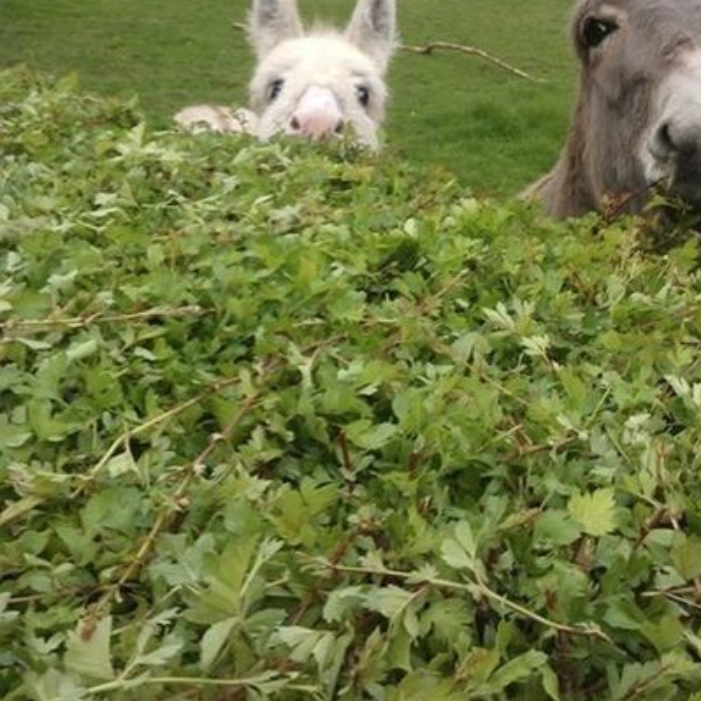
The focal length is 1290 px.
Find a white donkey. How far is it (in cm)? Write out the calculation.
Position in the image: (311, 65)
Edge pixels: (187, 129), (394, 0)
Size in the image = sqrt((394 - 187)**2 + (129 - 0)**2) = 244 px
Real size ~ 42.0 cm
Depth = focal length * real size / size in the image = 1290 * 42.0 / 244 = 222.0 cm
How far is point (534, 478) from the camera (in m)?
0.953
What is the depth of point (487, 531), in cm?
90.9
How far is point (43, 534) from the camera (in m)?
0.907
